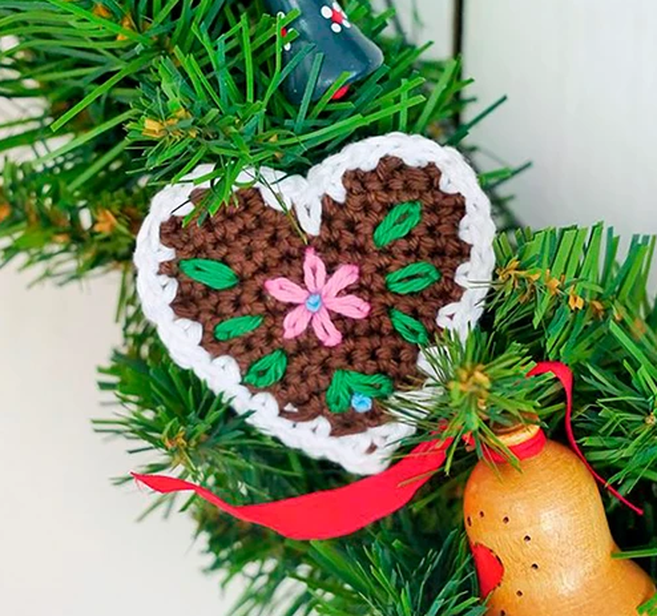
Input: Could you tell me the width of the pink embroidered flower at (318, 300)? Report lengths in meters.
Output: 0.023 metres wide.
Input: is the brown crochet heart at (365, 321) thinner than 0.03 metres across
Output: No
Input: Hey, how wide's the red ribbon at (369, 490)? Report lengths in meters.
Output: Probably around 0.009 metres.
